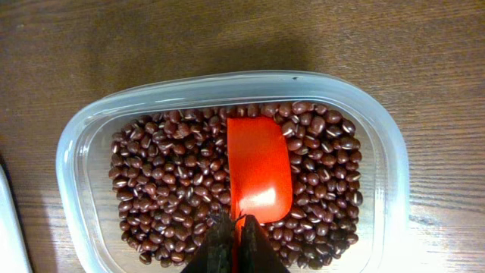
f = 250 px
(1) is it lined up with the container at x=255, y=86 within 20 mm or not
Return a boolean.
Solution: False
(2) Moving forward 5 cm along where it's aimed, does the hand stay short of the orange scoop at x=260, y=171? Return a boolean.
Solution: False
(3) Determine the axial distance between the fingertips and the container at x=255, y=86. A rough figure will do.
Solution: 3 cm from the fingertips.
